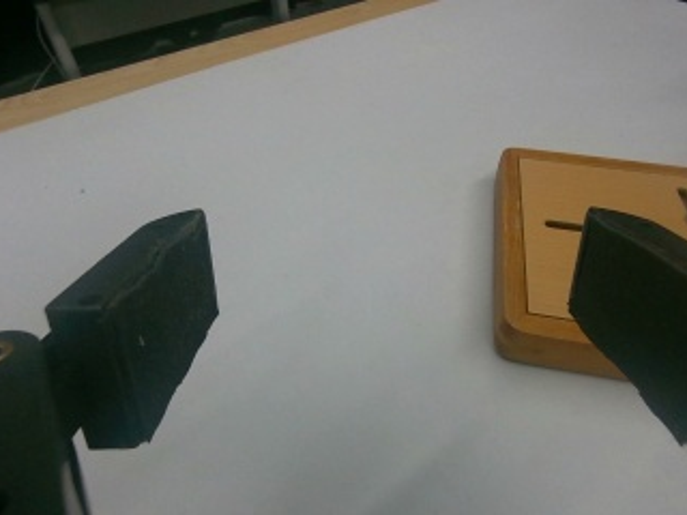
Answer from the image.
What is the distance between the camera and point <104, 391> in mm? Leave out the unit.
71
What is the distance between the camera and point <520, 177> in mm? Leave out the unit.
226
What is the distance between the camera and the board located at <621, 194> in mm? Leave out the unit.
216
What is the distance between the camera and point <484, 327> in mm? Leave out the unit.
190
What is the distance between the camera and point <183, 234> in mm? Leave out the unit.
89
